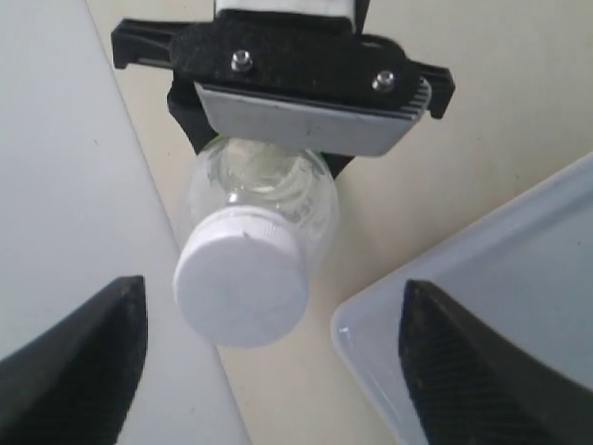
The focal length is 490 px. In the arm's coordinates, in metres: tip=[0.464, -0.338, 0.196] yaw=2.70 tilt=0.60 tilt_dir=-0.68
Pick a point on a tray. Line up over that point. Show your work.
Tray: pixel (494, 297)
Spot straight below the gripper: (474, 171)
Error right in the image ≈ 0.018 m
Error up in the image ≈ -0.076 m
Image right, in the arm's axes = (cos(yaw), sin(yaw)) = (cos(2.70), sin(2.70)) = (-0.904, 0.427)
Image up, in the arm's axes = (-sin(yaw), cos(yaw)) = (-0.427, -0.904)
Move = error right · image right + error up · image up = 0.018 · (-0.904, 0.427) + (-0.076) · (-0.427, -0.904) = (0.016, 0.076) m
New position = tip + move = (0.464, -0.338) + (0.016, 0.076) = (0.480, -0.262) m
Length of the move = √(0.016² + 0.076²) = 0.078 m
Lined up already (within 0.02 m)? 0.078 ≥ 0.02, so no
